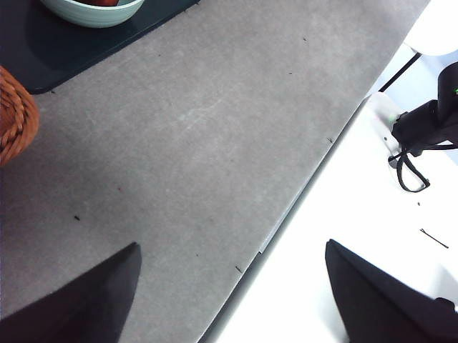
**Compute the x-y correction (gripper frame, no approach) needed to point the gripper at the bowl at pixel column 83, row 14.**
136mm left, then 101mm up

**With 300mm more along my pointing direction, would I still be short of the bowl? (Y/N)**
N

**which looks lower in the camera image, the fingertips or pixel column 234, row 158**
the fingertips

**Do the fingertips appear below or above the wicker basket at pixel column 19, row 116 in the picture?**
below

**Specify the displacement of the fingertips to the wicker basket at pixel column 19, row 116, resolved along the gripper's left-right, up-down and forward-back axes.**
152mm left, then 27mm up, then 124mm forward

